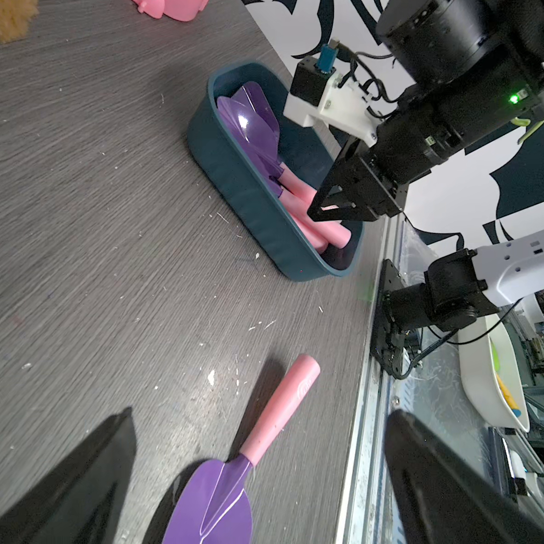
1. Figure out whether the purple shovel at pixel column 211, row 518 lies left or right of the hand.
left
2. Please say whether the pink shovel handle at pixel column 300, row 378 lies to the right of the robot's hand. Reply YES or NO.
YES
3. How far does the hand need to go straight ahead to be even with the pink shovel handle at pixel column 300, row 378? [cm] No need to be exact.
15
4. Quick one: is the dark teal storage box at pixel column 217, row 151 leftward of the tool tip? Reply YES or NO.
YES
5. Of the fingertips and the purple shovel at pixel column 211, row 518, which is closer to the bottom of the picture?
the purple shovel at pixel column 211, row 518
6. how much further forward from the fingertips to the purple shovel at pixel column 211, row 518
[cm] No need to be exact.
6
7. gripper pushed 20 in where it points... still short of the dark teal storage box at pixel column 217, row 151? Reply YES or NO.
NO
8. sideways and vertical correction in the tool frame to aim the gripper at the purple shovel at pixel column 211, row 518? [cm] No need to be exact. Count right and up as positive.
[-3, -17]
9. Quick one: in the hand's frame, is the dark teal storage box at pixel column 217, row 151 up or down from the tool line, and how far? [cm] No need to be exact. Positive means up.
4
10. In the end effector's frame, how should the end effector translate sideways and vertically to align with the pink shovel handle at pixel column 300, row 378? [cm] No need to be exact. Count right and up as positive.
[4, -13]
